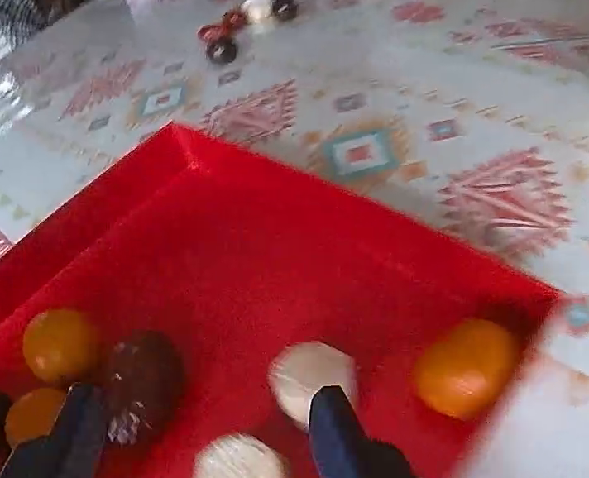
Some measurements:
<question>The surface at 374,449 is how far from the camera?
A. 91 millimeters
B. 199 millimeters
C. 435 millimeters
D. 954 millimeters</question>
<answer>A. 91 millimeters</answer>
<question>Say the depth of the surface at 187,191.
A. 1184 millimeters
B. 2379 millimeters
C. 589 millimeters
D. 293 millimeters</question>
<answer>D. 293 millimeters</answer>
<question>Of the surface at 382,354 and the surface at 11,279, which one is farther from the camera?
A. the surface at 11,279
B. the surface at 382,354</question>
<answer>A. the surface at 11,279</answer>
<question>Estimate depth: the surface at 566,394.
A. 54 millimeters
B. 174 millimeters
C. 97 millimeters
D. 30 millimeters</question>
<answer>B. 174 millimeters</answer>
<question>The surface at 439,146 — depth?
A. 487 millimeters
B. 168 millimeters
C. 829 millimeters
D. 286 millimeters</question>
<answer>D. 286 millimeters</answer>
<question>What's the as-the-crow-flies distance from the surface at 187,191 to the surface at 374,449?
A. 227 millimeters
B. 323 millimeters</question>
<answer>A. 227 millimeters</answer>
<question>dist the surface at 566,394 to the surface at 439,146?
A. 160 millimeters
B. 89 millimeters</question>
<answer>A. 160 millimeters</answer>
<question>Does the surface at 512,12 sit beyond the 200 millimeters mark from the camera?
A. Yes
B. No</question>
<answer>A. Yes</answer>
